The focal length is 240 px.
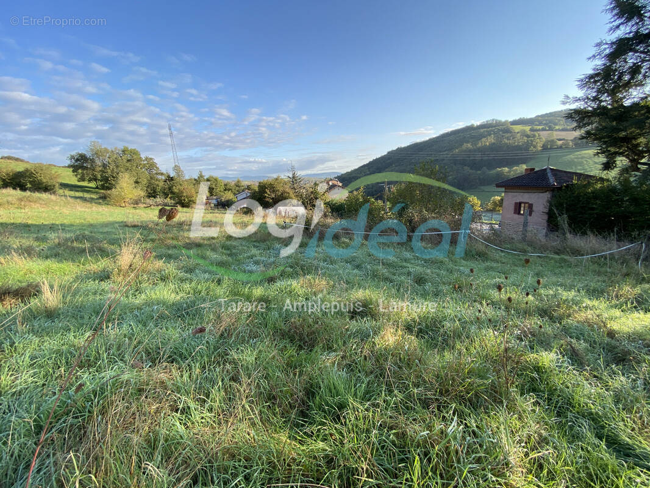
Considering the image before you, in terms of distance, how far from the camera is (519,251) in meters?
7.14

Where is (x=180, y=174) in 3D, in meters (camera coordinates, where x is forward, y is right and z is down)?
(37.38, -22.14, -10.67)

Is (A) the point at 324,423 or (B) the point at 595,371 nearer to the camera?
(A) the point at 324,423

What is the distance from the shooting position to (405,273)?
4676 mm

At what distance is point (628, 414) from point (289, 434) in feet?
6.36

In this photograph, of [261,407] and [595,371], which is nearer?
[261,407]

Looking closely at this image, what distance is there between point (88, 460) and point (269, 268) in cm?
345

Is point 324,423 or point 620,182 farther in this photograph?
point 620,182

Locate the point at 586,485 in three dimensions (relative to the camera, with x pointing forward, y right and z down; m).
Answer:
(1.08, 1.16, 1.07)

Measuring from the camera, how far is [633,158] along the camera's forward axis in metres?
11.5

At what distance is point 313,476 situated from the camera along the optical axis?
3.60 feet

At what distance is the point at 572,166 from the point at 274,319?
5523 cm

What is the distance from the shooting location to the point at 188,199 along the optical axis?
98.0ft

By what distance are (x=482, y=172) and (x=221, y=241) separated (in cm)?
4798

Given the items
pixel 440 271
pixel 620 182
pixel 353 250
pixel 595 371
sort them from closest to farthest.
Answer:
pixel 595 371
pixel 440 271
pixel 353 250
pixel 620 182

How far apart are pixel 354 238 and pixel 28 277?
260 inches

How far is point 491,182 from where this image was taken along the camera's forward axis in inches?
1565

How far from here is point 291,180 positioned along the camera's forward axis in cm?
1291

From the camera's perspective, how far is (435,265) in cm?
548

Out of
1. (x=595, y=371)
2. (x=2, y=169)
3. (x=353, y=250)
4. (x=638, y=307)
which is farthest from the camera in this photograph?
(x=2, y=169)

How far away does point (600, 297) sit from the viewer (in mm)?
3477

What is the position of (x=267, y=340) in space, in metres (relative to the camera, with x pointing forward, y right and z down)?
(2.04, -0.48, 0.81)

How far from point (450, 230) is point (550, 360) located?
645 centimetres
